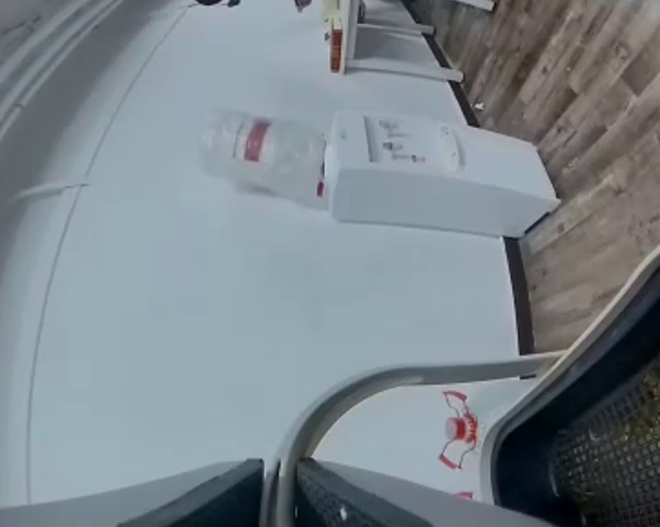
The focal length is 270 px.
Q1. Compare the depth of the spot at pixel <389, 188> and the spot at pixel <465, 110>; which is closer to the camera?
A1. the spot at pixel <389, 188>

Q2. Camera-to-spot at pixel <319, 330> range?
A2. 853 mm

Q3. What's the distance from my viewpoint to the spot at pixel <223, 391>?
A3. 724 mm

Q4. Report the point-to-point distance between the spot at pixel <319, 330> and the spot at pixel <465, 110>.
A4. 1452 mm

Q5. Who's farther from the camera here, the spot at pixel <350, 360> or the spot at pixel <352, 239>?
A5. the spot at pixel <352, 239>

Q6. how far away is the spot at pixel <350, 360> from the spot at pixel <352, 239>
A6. 427 mm

